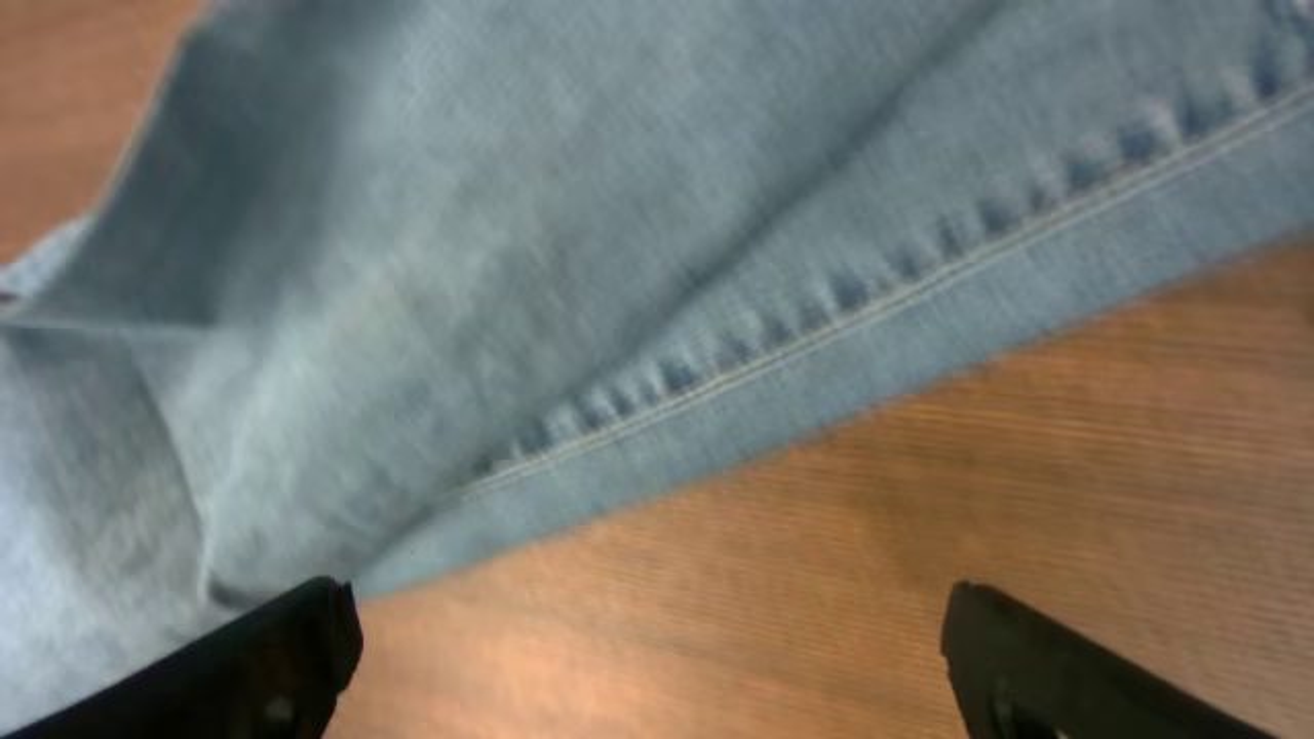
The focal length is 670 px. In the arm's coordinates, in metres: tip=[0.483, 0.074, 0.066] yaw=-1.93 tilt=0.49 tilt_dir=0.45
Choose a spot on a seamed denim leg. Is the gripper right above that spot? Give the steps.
Seamed denim leg: pixel (614, 245)
Going straight down, the gripper lands at: (763, 481)
Offset right in the picture: about -0.036 m
Offset up in the picture: about 0.058 m
Picture right, in the arm's axes = (cos(yaw), sin(yaw)) = (cos(-1.93), sin(-1.93)) = (-0.352, -0.936)
Picture up, in the arm's axes = (-sin(yaw), cos(yaw)) = (0.936, -0.352)
Move = offset right * picture right + offset up * picture up = -0.036 * (-0.352, -0.936) + 0.058 * (0.936, -0.352) = (0.067, 0.013) m
New position = tip + move = (0.483, 0.074) + (0.067, 0.013) = (0.550, 0.087) m
Distance to move = sqrt(0.067^2 + 0.013^2) = 0.068 m
Lined up (within 0.02 m)? 0.068 >= 0.02, so no
